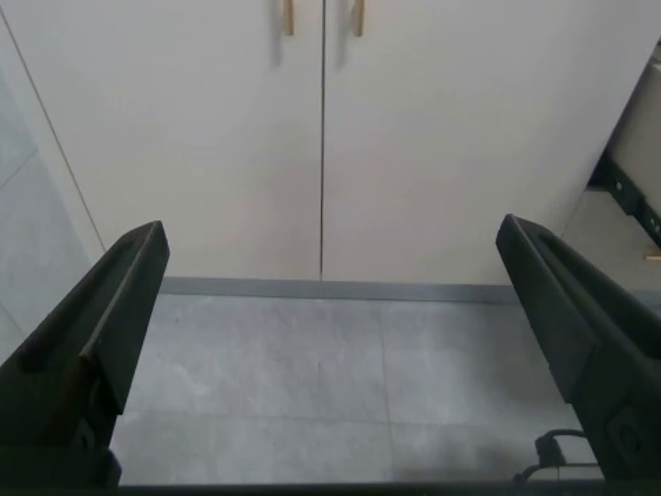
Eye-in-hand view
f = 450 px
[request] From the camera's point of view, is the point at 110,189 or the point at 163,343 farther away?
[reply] The point at 163,343.
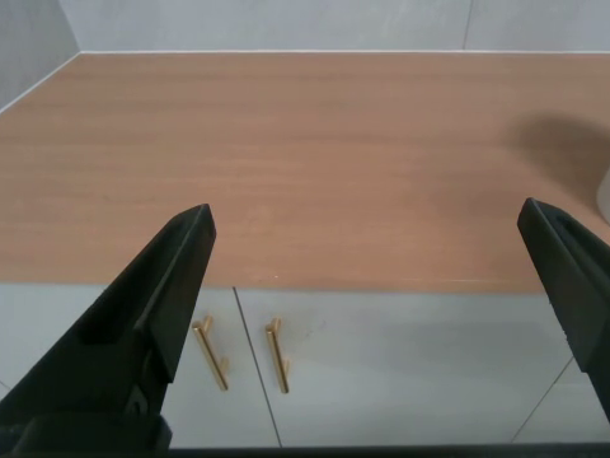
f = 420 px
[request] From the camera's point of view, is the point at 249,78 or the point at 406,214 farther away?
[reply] The point at 249,78.
